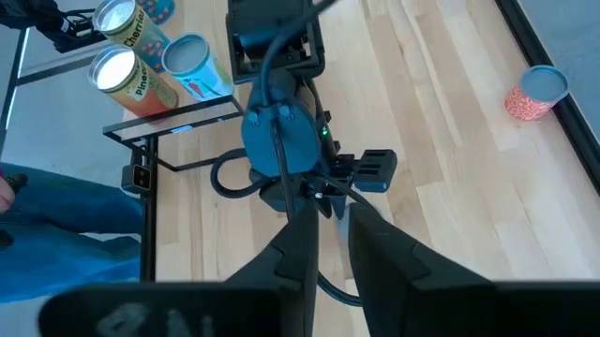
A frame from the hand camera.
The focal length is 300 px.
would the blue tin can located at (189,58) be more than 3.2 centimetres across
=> yes
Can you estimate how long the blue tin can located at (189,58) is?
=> I'd guess 8.9 centimetres.
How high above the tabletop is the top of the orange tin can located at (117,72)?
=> Its top is 25.1 centimetres up.
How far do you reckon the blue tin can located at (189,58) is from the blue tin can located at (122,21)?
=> The distance is about 11.7 centimetres.
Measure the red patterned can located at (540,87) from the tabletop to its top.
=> It's 5.5 centimetres tall.
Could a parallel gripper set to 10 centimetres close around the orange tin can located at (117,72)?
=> yes
